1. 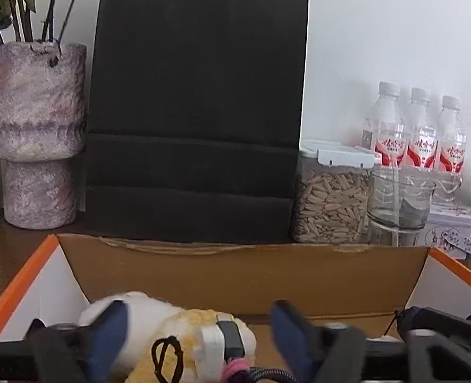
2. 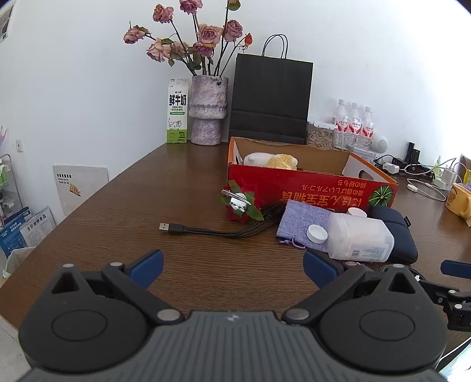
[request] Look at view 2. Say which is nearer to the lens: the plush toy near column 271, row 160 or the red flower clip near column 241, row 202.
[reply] the red flower clip
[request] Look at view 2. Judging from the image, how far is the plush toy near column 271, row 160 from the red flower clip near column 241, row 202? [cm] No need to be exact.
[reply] 18cm
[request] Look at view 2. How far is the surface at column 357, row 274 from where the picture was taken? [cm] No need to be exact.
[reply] 8cm
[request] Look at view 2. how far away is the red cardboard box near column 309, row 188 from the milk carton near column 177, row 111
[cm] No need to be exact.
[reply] 56cm
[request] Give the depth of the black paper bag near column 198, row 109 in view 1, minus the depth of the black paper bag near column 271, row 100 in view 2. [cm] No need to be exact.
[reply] -20cm
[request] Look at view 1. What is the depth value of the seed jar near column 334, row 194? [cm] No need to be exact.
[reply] 50cm
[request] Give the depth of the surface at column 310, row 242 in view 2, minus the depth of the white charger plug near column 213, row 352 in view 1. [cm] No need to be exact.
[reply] 11cm
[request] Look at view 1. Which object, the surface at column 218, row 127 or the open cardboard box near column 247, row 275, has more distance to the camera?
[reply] the surface at column 218, row 127
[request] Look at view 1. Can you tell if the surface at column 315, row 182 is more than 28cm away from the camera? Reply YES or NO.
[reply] YES
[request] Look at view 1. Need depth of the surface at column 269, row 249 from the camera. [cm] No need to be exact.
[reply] 31cm
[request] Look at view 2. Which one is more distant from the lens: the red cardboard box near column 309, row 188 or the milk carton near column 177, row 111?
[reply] the milk carton
